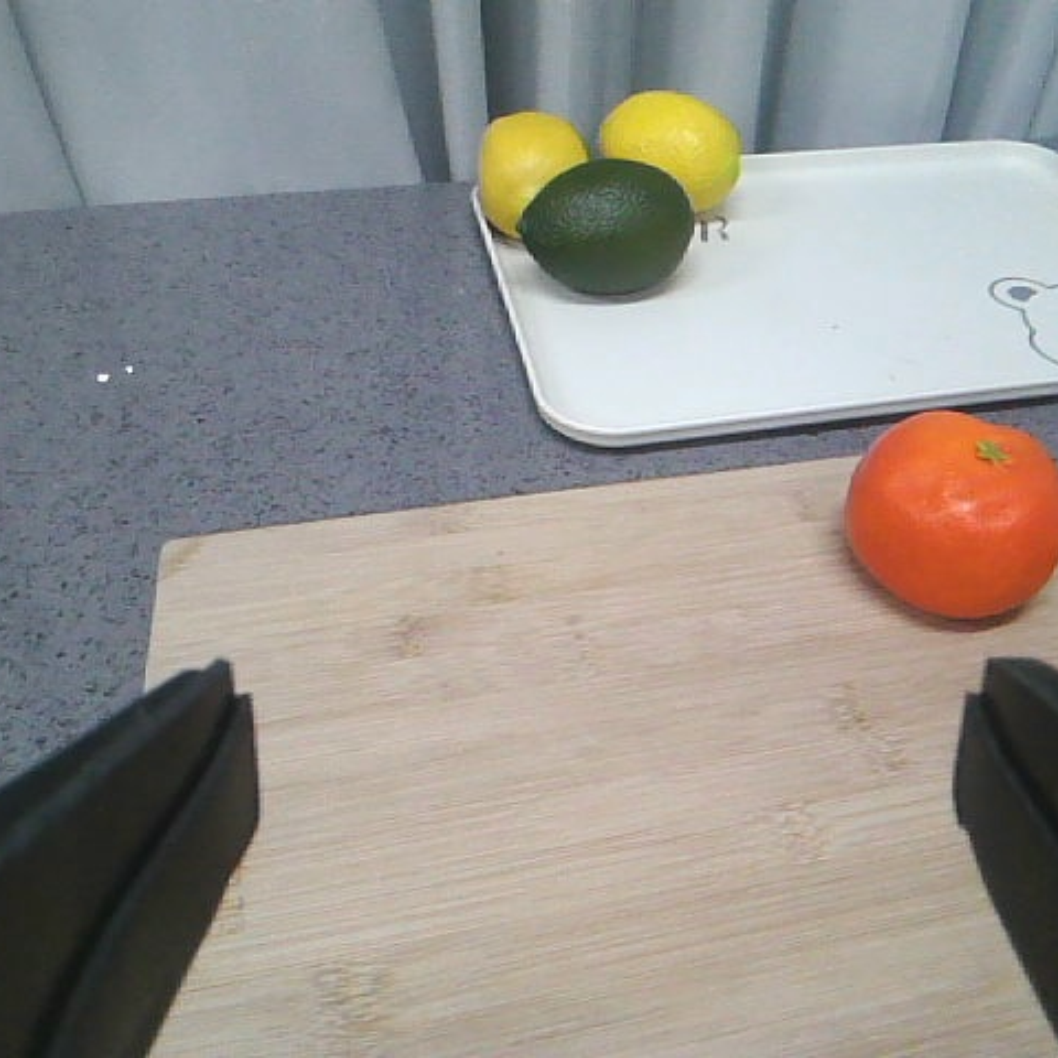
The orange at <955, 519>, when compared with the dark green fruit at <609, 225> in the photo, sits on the right.
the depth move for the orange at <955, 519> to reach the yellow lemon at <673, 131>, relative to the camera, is farther
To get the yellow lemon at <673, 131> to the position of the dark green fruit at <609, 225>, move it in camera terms 3.4 cm to the left, 6.7 cm down and 7.0 cm back.
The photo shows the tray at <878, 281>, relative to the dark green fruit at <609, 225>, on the right.
